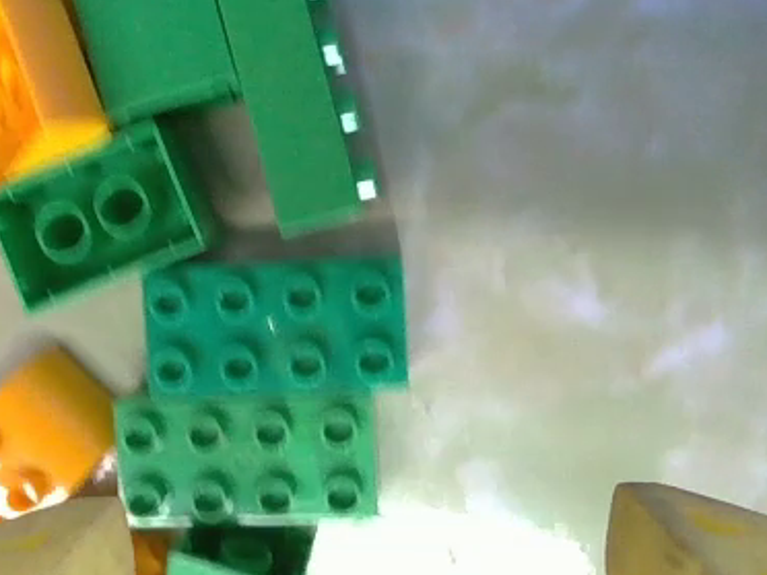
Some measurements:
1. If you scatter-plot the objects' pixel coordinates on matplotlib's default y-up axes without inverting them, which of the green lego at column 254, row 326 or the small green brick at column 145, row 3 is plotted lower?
the small green brick
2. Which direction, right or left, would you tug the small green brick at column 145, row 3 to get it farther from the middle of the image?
left
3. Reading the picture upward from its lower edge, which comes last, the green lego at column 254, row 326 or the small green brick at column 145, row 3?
the small green brick
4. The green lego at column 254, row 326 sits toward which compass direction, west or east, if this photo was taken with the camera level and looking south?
east
